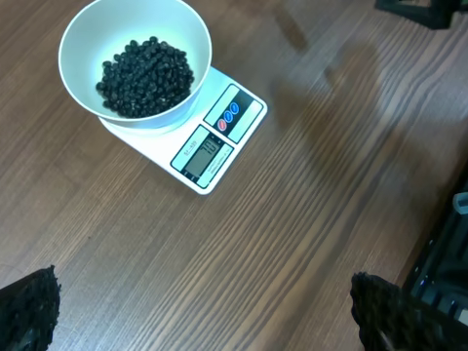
<question>How far must I push the gripper forward so the fingertips line up with the white scale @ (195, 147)? No need to be exact. Say it as you would aloud.</question>
<answer>thirty-one centimetres</answer>
<question>gripper-frame offset to the white bowl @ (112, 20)? No need to be exact. Say it as you would aloud.</question>
<answer>twelve centimetres to the left; seven centimetres up; thirty-six centimetres forward</answer>
<question>Would you need to slide right to line up with the white scale? Return a boolean.</question>
<answer>false</answer>
